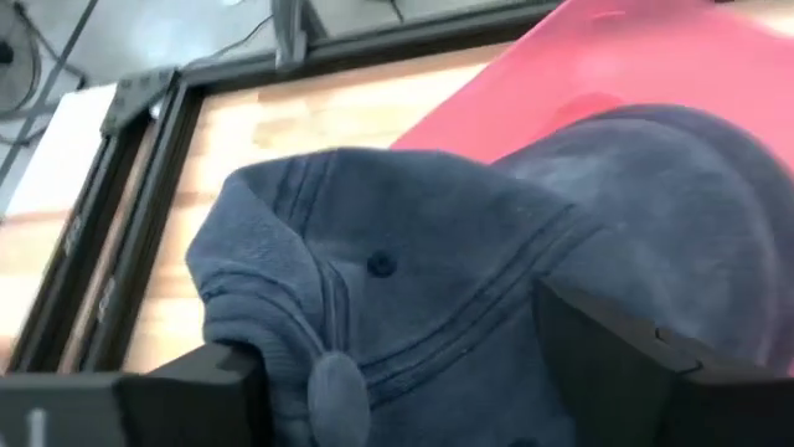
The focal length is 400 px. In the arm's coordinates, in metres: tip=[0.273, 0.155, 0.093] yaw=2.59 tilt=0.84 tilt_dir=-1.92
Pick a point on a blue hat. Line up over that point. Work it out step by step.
Blue hat: at (472, 286)
Spot straight below the gripper: (437, 297)
Gap right in the picture: about 0.010 m
Gap up in the picture: about 0.004 m
Picture right, in the arm's axes = (cos(yaw), sin(yaw)) = (cos(2.59), sin(2.59)) = (-0.852, 0.524)
Picture up, in the arm's axes = (-sin(yaw), cos(yaw)) = (-0.524, -0.852)
Move = gap right * picture right + gap up * picture up = 0.010 * (-0.852, 0.524) + 0.004 * (-0.524, -0.852) = (-0.011, 0.002) m
Goal = tip + move = (0.273, 0.155) + (-0.011, 0.002) = (0.262, 0.157) m
Distance to move = sqrt((-0.011)^2 + 0.002^2) = 0.011 m
Lined up to begin with (within 0.02 m)? 0.011 < 0.02, so yes
